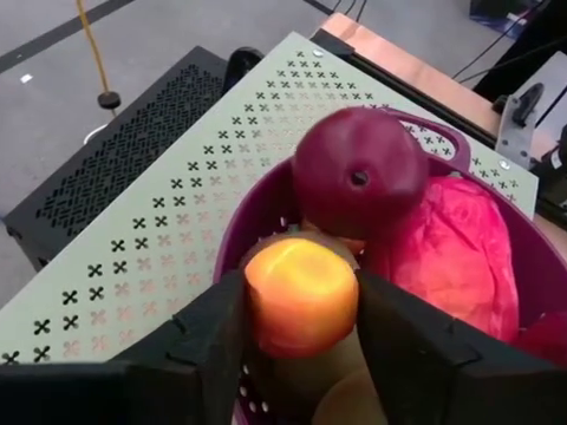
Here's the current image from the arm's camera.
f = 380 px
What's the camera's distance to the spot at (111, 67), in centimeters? Around 148.5 centimeters
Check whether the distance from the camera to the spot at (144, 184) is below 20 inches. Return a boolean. True
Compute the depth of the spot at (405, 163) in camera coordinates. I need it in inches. Around 5.0 inches
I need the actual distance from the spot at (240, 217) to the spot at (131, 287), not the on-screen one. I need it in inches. Around 2.9 inches
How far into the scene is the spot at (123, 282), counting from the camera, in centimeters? Around 16.7 centimeters
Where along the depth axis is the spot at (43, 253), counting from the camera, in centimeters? Around 56.6 centimeters
